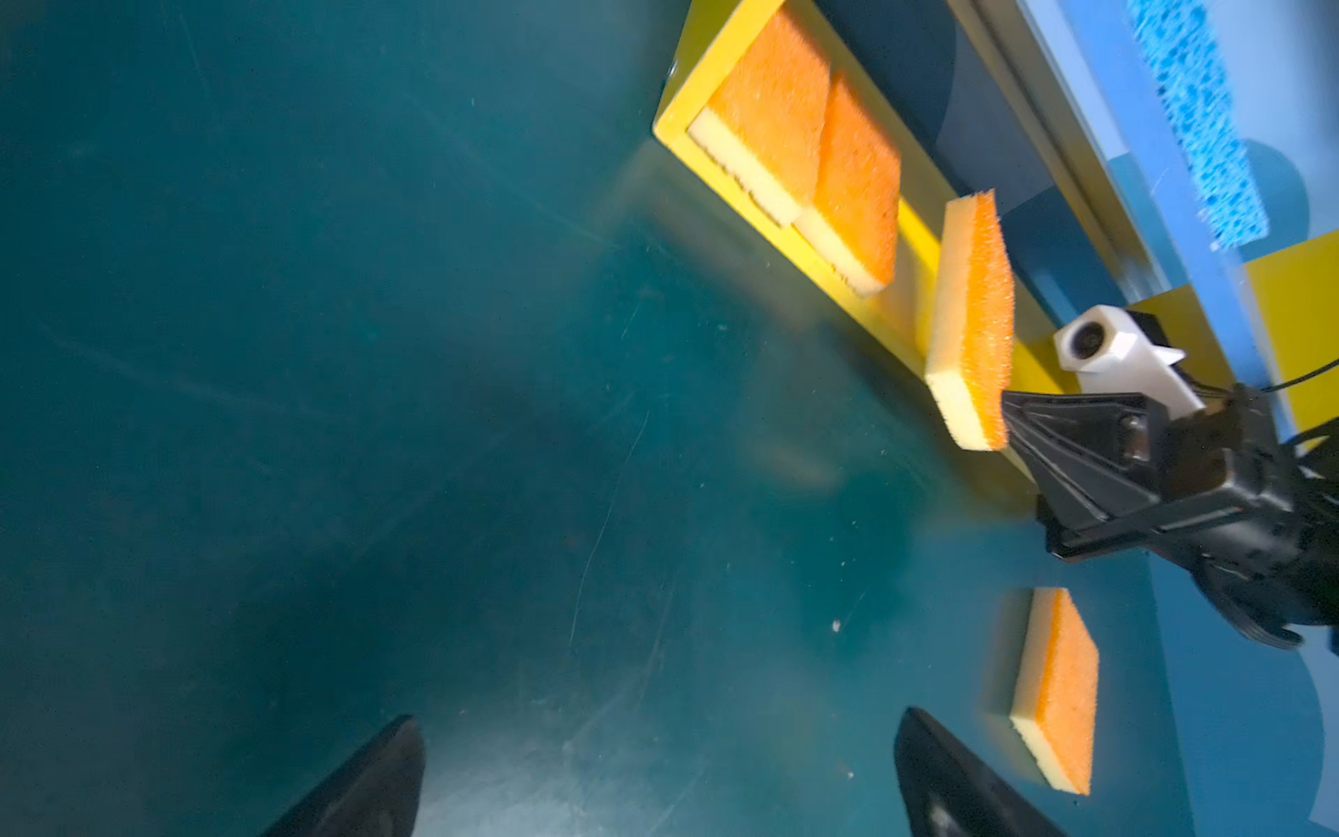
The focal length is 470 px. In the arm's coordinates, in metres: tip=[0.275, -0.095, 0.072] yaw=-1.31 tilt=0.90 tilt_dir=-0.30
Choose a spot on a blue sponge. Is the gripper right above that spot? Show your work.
Blue sponge: pixel (1174, 33)
Spot straight below the gripper: (537, 677)
Gap right in the image ~ 0.153 m
Gap up in the image ~ 0.195 m
Image right, in the arm's axes = (cos(yaw), sin(yaw)) = (cos(-1.31), sin(-1.31)) = (0.258, -0.966)
Image up, in the arm's axes = (-sin(yaw), cos(yaw)) = (0.966, 0.258)
Move = gap right * image right + gap up * image up = 0.153 * (0.258, -0.966) + 0.195 * (0.966, 0.258) = (0.228, -0.097) m
Target = tip + move = (0.275, -0.095) + (0.228, -0.097) = (0.503, -0.192) m
Distance to move = sqrt(0.228**2 + (-0.097)**2) = 0.248 m
Lined up (within 0.02 m)? 0.248 >= 0.02, so no
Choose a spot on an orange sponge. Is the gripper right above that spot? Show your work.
Orange sponge: pixel (848, 224)
Spot straight below the gripper: (537, 677)
Gap right in the image ~ 0.143 m
Gap up in the image ~ 0.198 m
Image right, in the arm's axes = (cos(yaw), sin(yaw)) = (cos(-1.31), sin(-1.31)) = (0.258, -0.966)
Image up, in the arm's axes = (-sin(yaw), cos(yaw)) = (0.966, 0.258)
Move = gap right * image right + gap up * image up = 0.143 * (0.258, -0.966) + 0.198 * (0.966, 0.258) = (0.228, -0.087) m
Target = tip + move = (0.275, -0.095) + (0.228, -0.087) = (0.503, -0.182) m
Distance to move = sqrt(0.228**2 + (-0.087)**2) = 0.244 m
Lined up (within 0.02 m)? 0.244 >= 0.02, so no
